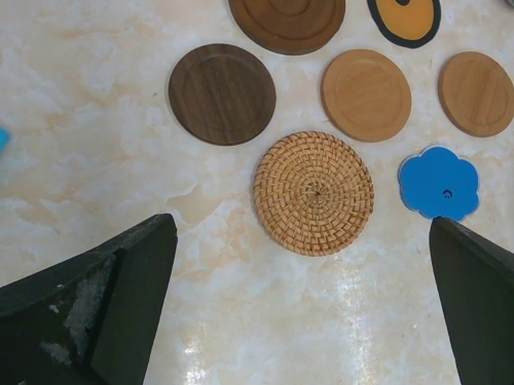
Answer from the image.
<question>Can you tell me the distance from the gripper's fingers to the tan disc at x=366, y=88?</question>
<answer>around 28.9 cm</answer>
<question>Which way should I jog the tool to line it up with the tan coaster at x=311, y=186, left or right?</question>
<answer>right</answer>
<question>is the blue flower-shaped coaster at x=438, y=179 on the gripper's right side
(Y/N)</question>
<answer>Y</answer>
<question>Would the tan coaster at x=311, y=186 remain out ahead of the end effector after it moves 30 cm forward? (Y/N)</question>
<answer>N</answer>
